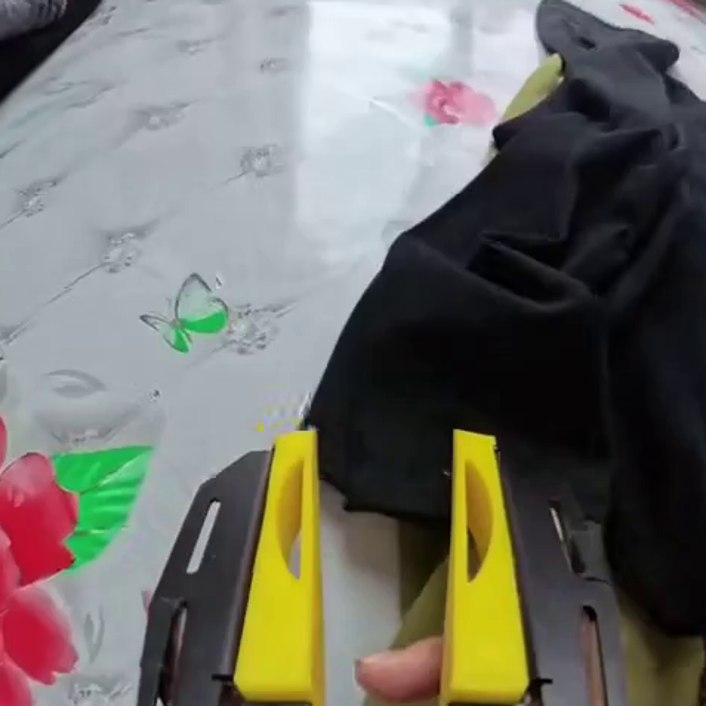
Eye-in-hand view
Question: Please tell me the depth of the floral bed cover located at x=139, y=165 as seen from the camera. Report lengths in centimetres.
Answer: 26.5 centimetres

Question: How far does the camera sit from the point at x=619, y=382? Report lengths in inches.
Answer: 6.8 inches

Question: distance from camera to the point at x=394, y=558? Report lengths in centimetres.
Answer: 16.9 centimetres

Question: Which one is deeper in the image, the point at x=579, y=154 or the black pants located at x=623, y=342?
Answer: the point at x=579, y=154

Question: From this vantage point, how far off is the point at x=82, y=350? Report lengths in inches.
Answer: 8.1 inches

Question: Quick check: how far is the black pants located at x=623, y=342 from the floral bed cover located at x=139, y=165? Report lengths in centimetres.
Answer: 31.9 centimetres

